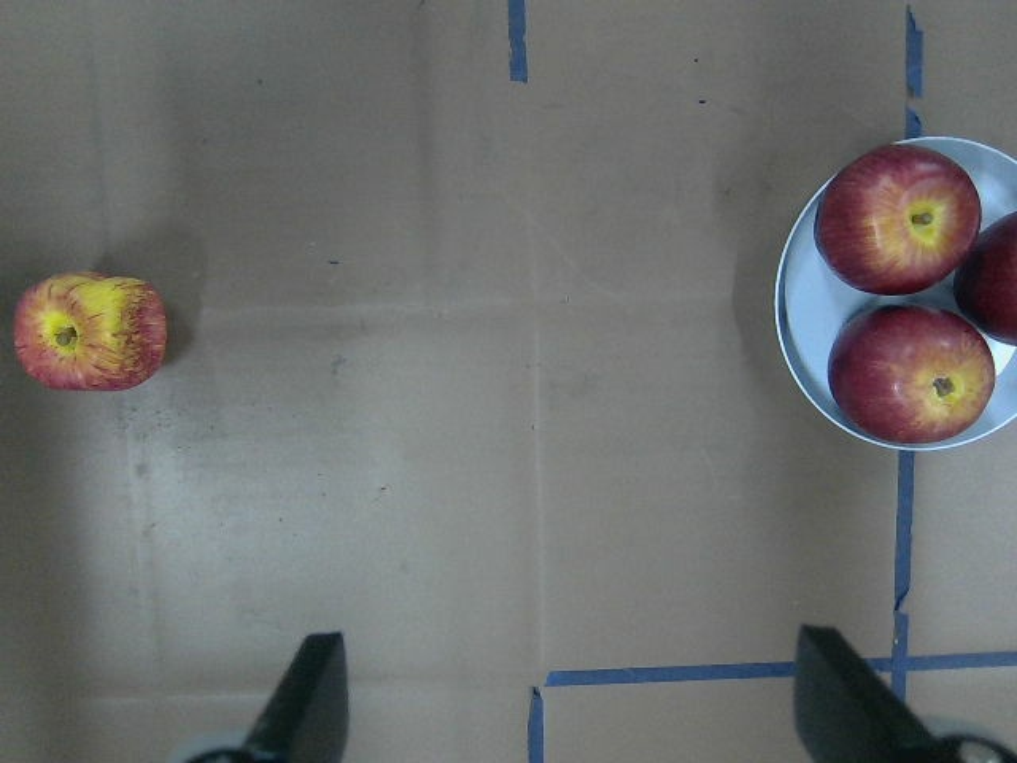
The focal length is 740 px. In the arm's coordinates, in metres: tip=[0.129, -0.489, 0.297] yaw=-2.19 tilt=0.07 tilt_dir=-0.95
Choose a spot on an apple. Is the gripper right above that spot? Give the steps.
Apple: at (89, 329)
Going straight down, the gripper lands at: (525, 460)
Error right in the image: about -0.225 m
Error up in the image: about 0.081 m
Image right, in the arm's axes = (cos(yaw), sin(yaw)) = (cos(-2.19), sin(-2.19)) = (-0.580, -0.814)
Image up, in the arm's axes = (-sin(yaw), cos(yaw)) = (0.814, -0.580)
Move = error right * image right + error up * image up = -0.225 * (-0.580, -0.814) + 0.081 * (0.814, -0.580) = (0.196, 0.136) m
Goal = tip + move = (0.129, -0.489) + (0.196, 0.136) = (0.325, -0.353) m
Distance to move = sqrt(0.196^2 + 0.136^2) = 0.239 m
Lined up (within 0.02 m)? 0.239 >= 0.02, so no
